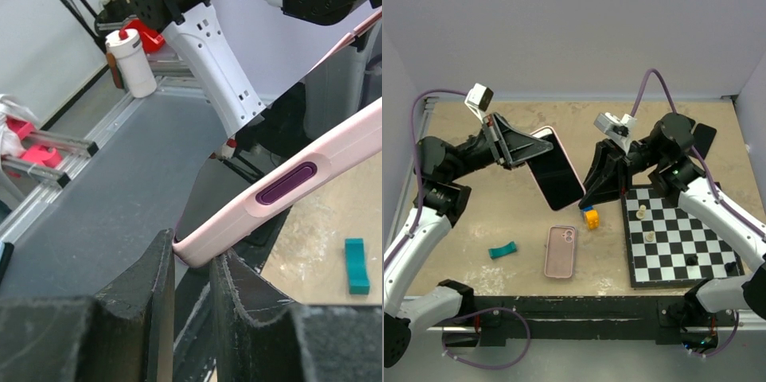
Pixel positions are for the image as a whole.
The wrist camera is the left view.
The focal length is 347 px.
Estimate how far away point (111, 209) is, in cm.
71.2
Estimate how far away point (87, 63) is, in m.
2.885
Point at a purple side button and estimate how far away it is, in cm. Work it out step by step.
Pixel: (286, 183)
Edges: (259, 202), (314, 164)
Apparent size = sqrt((314 - 259)^2 + (202 - 164)^2) = 67 px
Actual size ≈ 2.0 cm
Depth = focal length * actual size / apparent size = 347 * 2.0 / 67 = 10.4 cm
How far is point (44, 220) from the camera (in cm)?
75.0
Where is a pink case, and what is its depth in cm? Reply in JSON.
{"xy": [348, 143], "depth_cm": 9.8}
